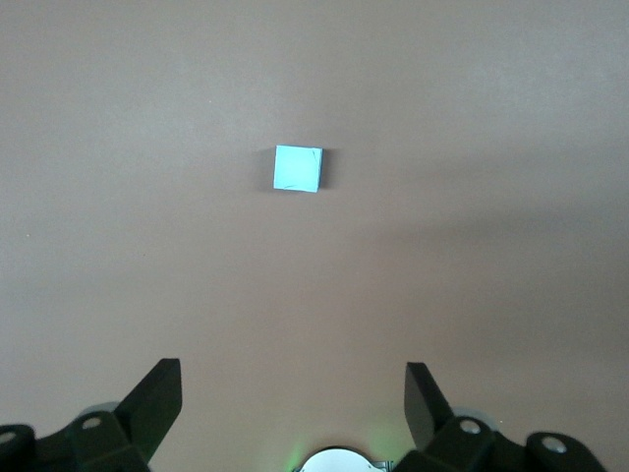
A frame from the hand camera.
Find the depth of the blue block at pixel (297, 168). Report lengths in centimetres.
~52.7 cm
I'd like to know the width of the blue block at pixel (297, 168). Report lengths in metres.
~0.067 m
